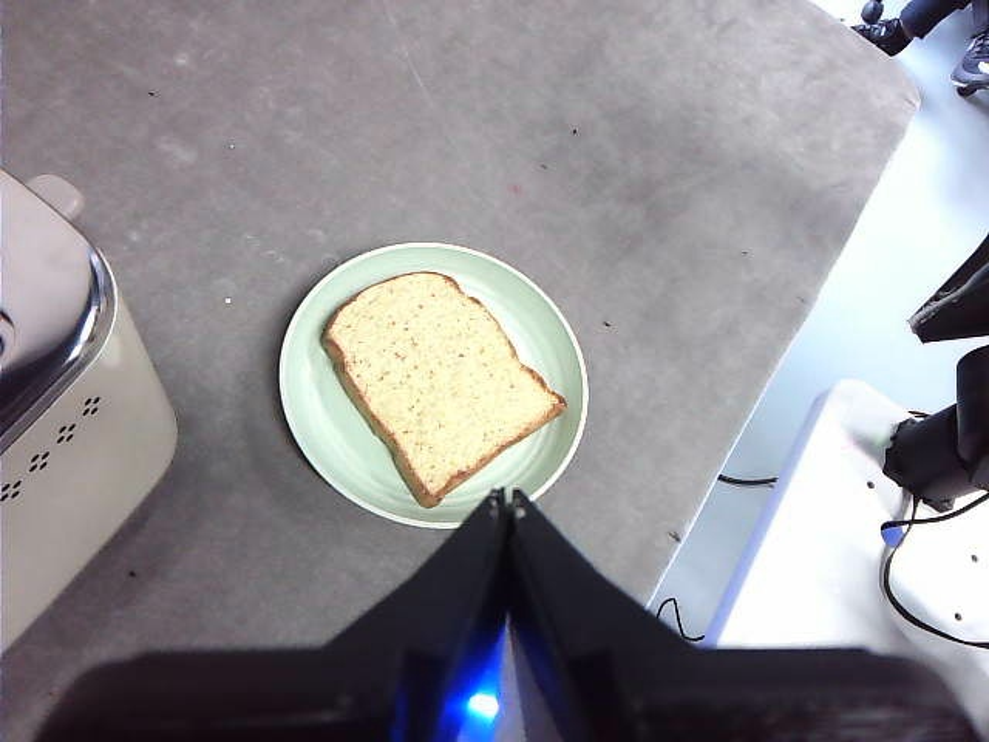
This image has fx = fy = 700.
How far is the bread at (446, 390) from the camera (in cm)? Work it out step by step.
Actual size ≈ 14.2 cm
Edge pixels: (370, 287), (494, 455)
Size in pixels = √((494 - 370)² + (455 - 287)²) = 209 px
Depth = focal length · actual size / size in pixels = 700 · 14.2 / 209 = 47.6 cm
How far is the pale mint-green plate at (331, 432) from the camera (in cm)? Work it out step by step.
Actual size ≈ 20.1 cm
Edge pixels: (292, 431), (572, 332)
Size in pixels = √((572 - 292)² + (431 - 332)²) = 297 px
Depth = focal length · actual size / size in pixels = 700 · 20.1 / 297 = 47.4 cm
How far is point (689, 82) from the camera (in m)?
0.660
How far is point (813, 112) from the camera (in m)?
0.687
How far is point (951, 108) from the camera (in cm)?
199.8
